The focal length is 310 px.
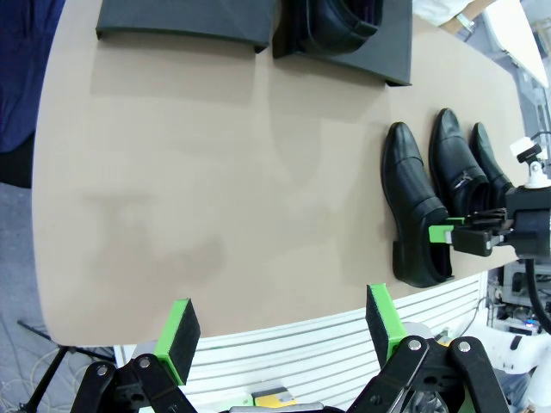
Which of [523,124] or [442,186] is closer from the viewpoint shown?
[442,186]

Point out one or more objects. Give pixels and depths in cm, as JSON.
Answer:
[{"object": "stand", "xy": [185, 21], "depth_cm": 30.1}]

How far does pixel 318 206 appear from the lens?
0.445 meters

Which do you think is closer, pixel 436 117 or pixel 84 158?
pixel 84 158

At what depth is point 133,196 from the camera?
1.136ft

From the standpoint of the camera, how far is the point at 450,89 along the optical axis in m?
0.587

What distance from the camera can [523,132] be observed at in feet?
2.499

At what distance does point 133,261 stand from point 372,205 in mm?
362

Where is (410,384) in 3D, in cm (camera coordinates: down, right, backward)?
(5.1, 3.9, -7.7)

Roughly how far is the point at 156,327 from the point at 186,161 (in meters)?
0.213

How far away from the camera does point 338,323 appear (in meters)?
0.622

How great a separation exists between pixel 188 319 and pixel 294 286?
12.17 inches

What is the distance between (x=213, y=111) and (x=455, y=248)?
36.2cm

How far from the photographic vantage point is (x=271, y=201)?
41.7 cm

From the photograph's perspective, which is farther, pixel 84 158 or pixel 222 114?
pixel 222 114

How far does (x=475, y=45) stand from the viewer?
206.2 centimetres

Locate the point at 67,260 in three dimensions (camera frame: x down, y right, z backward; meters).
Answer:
(0.058, -0.253, -0.312)

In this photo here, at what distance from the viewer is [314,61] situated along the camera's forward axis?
0.445 meters
